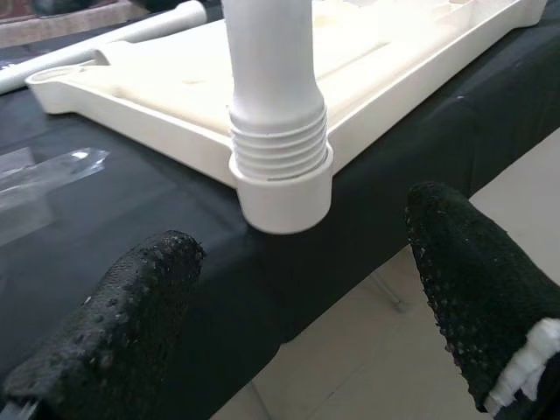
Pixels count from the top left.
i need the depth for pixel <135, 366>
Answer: 6.3 cm
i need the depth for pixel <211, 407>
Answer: 21.5 cm
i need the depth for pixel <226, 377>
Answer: 21.7 cm
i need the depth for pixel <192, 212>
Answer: 22.6 cm
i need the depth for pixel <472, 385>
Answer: 6.7 cm
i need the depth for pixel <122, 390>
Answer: 6.0 cm
